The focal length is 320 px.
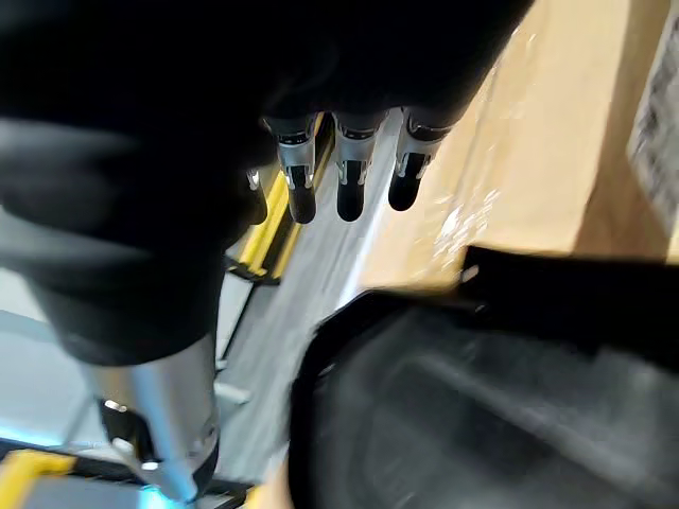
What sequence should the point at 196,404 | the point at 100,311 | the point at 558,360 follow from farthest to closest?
the point at 558,360
the point at 196,404
the point at 100,311

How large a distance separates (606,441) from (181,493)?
156 mm

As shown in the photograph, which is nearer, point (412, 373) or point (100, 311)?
point (100, 311)

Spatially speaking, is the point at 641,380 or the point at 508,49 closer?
the point at 641,380

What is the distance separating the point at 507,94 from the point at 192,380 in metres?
0.220

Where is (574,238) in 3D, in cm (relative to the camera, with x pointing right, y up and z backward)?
(10.7, 1.3, -14.1)

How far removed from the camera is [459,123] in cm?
21.3

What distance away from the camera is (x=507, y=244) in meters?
0.162

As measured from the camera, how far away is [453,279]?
0.180m

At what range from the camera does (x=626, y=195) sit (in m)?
0.154

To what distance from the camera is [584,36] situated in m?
0.159

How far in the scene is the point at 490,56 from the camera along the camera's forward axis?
0.060 metres

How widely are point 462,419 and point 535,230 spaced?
0.098 metres

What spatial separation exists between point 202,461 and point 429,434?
0.111 m

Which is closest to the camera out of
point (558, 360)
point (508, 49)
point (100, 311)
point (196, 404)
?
point (100, 311)

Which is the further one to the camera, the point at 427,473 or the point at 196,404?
the point at 427,473

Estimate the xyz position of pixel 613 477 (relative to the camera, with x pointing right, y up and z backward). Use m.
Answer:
(0.103, -0.077, -0.114)

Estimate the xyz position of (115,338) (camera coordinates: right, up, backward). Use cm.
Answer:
(-4.6, -1.5, -6.8)

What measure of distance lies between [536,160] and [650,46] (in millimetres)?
77

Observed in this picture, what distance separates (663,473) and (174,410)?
0.161 m

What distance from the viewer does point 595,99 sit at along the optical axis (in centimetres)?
14.7

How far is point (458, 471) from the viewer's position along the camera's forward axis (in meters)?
0.147

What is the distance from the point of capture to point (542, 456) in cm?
13.1
